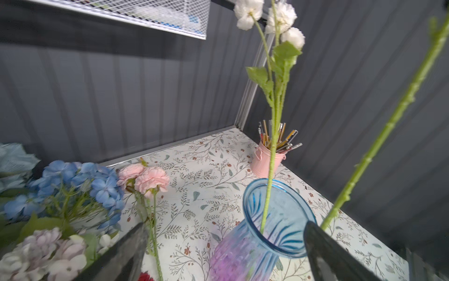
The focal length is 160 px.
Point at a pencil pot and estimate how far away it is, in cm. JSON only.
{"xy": [259, 165], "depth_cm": 54.3}
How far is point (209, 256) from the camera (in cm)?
33.9
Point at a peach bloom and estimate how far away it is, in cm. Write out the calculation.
Position in the image: (153, 177)
Edges: (141, 172), (163, 191)
Size in pixels = √((163 − 141)² + (191 − 172)²) = 29 px
Physical size ≈ 6.7 cm
Distance = focal length × physical size ÷ size in pixels = 160 × 6.7 ÷ 29 = 37.0 cm
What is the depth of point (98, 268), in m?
0.063
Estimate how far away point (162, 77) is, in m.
0.459
